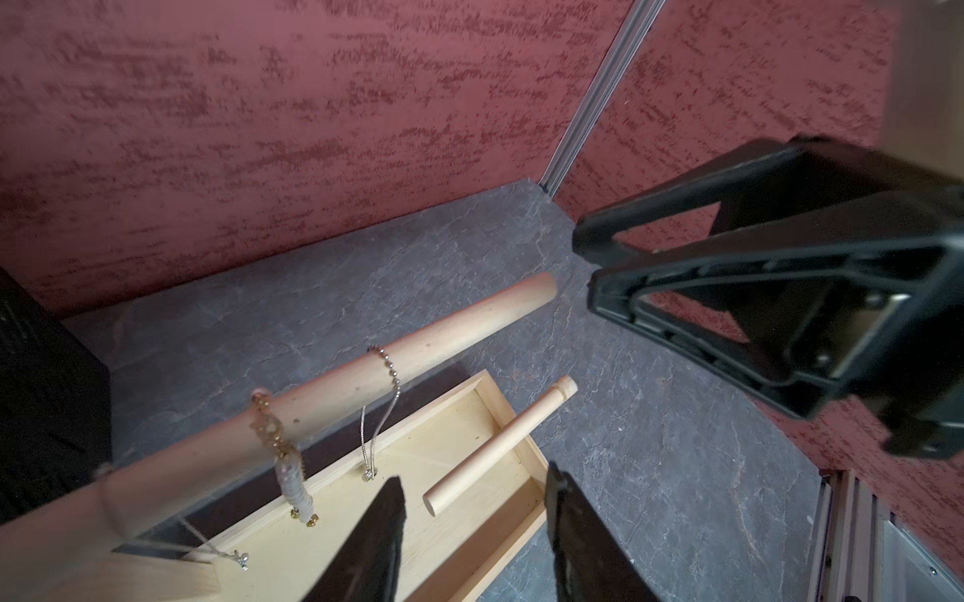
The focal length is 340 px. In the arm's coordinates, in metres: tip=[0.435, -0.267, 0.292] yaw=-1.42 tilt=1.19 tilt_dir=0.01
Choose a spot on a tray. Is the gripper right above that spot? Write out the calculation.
Tray: at (448, 427)
Spot straight below the gripper: (377, 565)
Offset right in the picture ≈ 0.056 m
Offset up in the picture ≈ 0.119 m
Picture right, in the arm's axes = (cos(yaw), sin(yaw)) = (cos(-1.42), sin(-1.42)) = (0.150, -0.989)
Picture up, in the arm's axes = (-sin(yaw), cos(yaw)) = (0.989, 0.150)
Move = offset right * picture right + offset up * picture up = 0.056 * (0.150, -0.989) + 0.119 * (0.989, 0.150) = (0.126, -0.038) m
Target = tip + move = (0.435, -0.267) + (0.126, -0.038) = (0.561, -0.305) m
Length of the move = sqrt(0.126^2 + (-0.038)^2) = 0.132 m
Lined up (within 0.02 m)? 0.132 >= 0.02, so no
